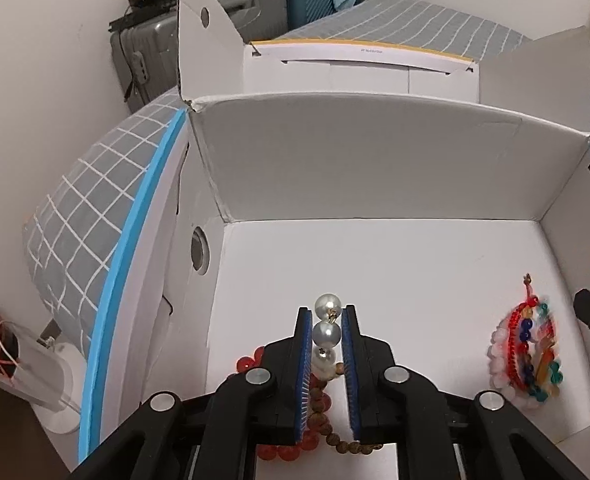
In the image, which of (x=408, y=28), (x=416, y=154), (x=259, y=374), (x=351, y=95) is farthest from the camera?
(x=408, y=28)

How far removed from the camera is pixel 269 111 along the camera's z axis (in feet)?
0.604

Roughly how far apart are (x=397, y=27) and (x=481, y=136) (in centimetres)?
76.8

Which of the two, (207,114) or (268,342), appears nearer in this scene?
(207,114)

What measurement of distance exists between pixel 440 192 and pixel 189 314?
215 mm

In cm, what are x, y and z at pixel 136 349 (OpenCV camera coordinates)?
(-7.0, 4.6, 11.5)

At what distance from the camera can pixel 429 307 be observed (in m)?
0.214

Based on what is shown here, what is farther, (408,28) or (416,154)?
(408,28)

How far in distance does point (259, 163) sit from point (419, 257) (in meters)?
0.149

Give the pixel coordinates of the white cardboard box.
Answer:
[377,156]

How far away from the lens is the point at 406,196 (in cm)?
24.3

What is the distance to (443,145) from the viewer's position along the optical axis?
199mm

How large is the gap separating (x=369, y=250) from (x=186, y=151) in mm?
160

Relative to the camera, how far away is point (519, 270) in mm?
226

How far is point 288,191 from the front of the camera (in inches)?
9.49

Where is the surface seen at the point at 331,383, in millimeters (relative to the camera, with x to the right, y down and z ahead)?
(22, 95, 187)

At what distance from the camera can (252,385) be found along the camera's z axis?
6.9 cm

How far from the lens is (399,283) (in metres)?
0.228
